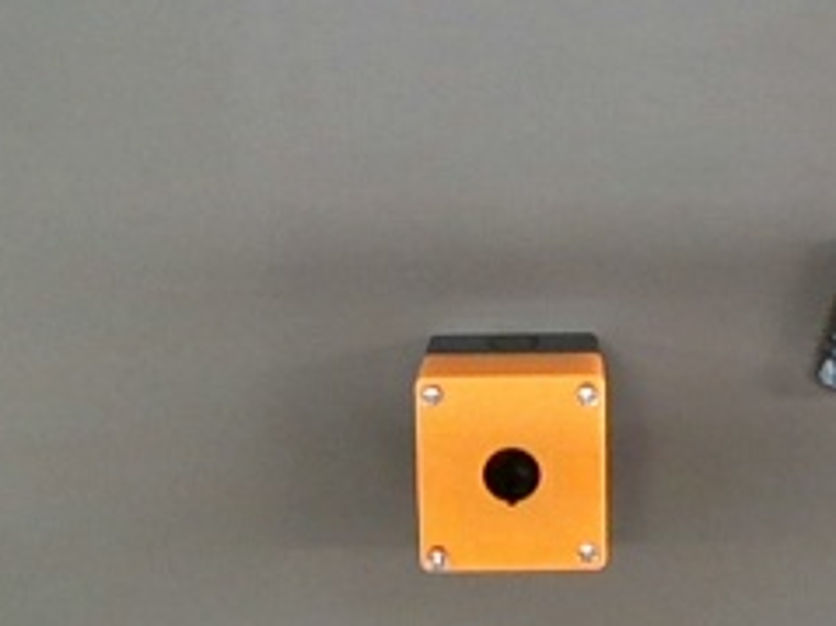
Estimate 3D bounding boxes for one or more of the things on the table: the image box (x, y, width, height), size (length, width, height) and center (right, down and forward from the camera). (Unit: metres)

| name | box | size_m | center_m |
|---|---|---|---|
| orange box | [413, 336, 196, 238] | [0.083, 0.070, 0.062] | [0.038, 0.050, 0.549] |

